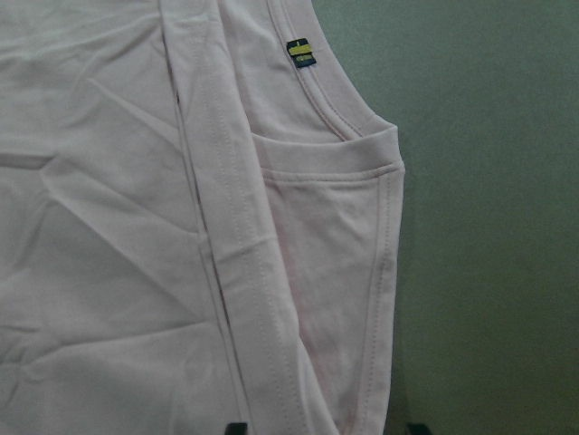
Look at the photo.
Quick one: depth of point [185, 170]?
7.9 in
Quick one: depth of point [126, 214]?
7.6 in
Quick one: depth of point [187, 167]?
7.9 in
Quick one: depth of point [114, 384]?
6.8 in
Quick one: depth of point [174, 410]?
6.7 in
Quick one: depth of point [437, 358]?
7.1 in
